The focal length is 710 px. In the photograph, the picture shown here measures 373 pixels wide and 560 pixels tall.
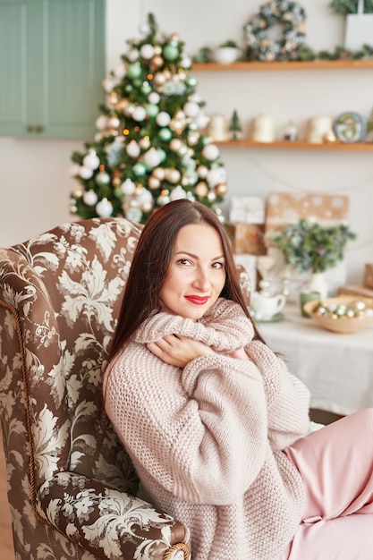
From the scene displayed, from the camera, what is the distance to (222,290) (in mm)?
1601

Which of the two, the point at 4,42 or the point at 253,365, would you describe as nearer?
the point at 253,365

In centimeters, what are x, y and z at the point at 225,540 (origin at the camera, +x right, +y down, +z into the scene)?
(7, 49, 134)

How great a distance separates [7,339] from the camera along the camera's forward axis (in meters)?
1.41

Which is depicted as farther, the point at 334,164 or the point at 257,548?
the point at 334,164

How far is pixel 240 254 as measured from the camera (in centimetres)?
379

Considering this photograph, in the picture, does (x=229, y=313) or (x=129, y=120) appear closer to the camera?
(x=229, y=313)

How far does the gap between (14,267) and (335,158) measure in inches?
106

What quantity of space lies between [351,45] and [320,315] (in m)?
1.58

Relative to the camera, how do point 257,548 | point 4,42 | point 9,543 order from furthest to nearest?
point 4,42 → point 9,543 → point 257,548

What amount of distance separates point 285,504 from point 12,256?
752 mm

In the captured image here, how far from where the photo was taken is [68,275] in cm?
162

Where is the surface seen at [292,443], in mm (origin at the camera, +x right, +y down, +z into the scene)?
(241, 369, 1594)

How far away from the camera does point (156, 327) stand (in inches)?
54.8

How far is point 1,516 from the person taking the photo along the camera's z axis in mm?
2568

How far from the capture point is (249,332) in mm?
1489

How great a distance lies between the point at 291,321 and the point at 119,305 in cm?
140

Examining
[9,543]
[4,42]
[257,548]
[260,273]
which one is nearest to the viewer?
[257,548]

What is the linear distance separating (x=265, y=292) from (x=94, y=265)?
1.46 metres

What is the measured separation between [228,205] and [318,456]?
2.59 m

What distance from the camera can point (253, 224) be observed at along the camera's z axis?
12.5 feet

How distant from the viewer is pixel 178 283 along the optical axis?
143cm

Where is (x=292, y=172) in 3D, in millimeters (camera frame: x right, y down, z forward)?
(577, -590, 3857)
